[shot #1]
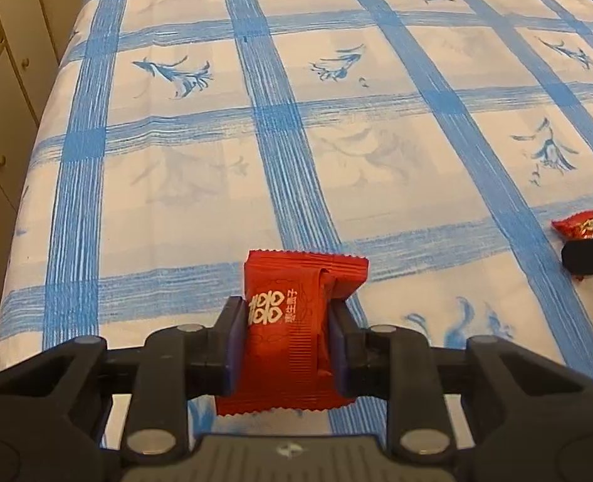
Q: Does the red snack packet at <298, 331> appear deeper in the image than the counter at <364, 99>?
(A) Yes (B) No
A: (B) No
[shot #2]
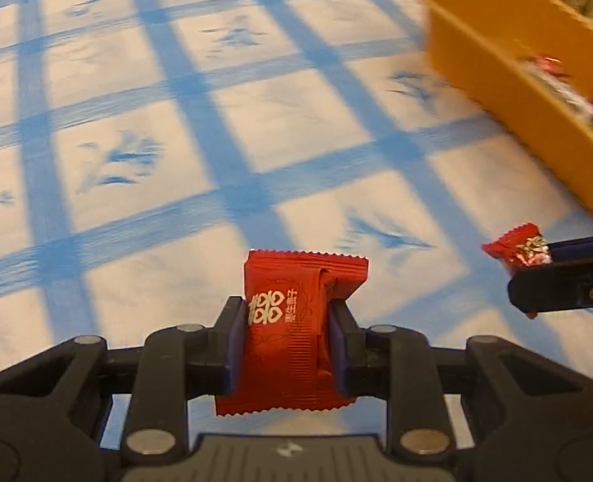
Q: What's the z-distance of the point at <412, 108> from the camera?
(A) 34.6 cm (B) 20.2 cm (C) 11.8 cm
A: (A) 34.6 cm
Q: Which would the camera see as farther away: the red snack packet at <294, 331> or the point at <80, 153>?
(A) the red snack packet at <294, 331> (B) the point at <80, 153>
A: (B) the point at <80, 153>
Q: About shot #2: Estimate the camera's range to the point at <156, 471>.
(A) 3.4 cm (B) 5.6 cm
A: (B) 5.6 cm
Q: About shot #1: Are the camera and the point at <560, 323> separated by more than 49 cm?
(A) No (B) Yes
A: (A) No
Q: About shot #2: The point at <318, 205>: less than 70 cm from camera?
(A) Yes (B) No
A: (A) Yes
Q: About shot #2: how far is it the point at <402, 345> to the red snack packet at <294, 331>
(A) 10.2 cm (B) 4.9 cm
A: (B) 4.9 cm
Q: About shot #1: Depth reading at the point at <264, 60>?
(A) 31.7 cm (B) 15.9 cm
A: (A) 31.7 cm
